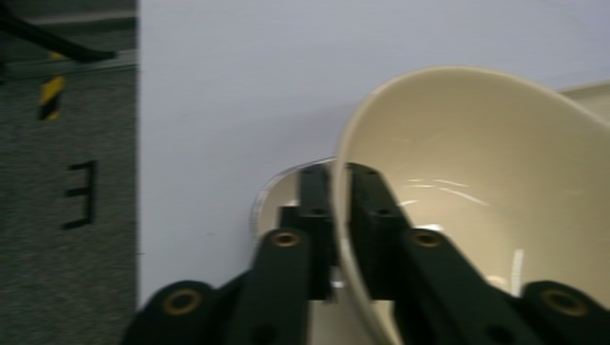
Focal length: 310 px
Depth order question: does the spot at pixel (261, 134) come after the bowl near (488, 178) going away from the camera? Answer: Yes
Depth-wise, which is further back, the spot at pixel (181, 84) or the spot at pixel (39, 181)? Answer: spot at pixel (39, 181)
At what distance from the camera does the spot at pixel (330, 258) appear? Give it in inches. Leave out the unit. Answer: 3.0
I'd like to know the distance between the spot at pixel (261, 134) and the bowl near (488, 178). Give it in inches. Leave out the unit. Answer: 4.7
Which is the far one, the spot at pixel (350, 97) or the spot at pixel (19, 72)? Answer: spot at pixel (19, 72)
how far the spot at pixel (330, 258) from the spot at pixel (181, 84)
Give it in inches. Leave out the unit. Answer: 6.8
